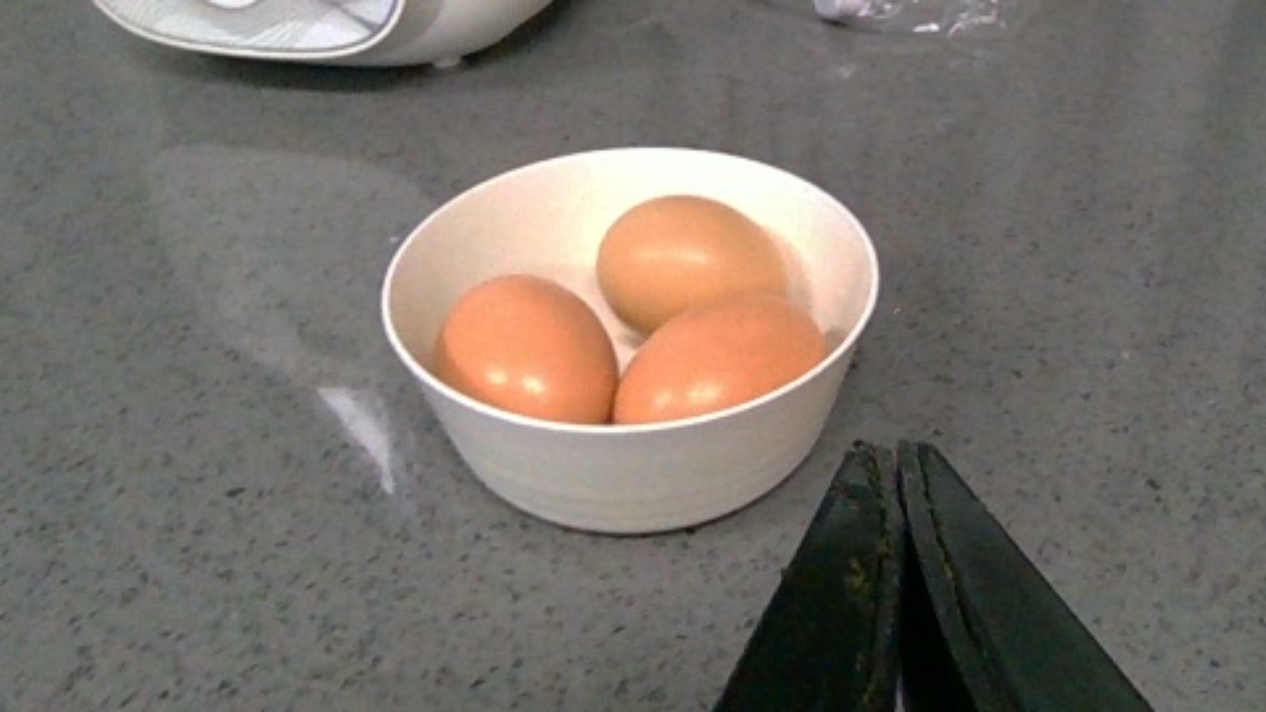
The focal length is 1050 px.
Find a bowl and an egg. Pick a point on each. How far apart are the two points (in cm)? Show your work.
Bowl: pixel (660, 475), depth ≈ 22.1 cm
Egg: pixel (526, 349), depth ≈ 23.6 cm
Offset across the image ≈ 4.1 cm
Depth offset = 23.6 − 22.1 = 1.5 cm
Total distance = √(offset across the image² + depth offset²) = √(4.1² + 1.5²) = 4.4 cm
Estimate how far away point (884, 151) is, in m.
0.41
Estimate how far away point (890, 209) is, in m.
0.38
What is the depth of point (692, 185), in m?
0.30
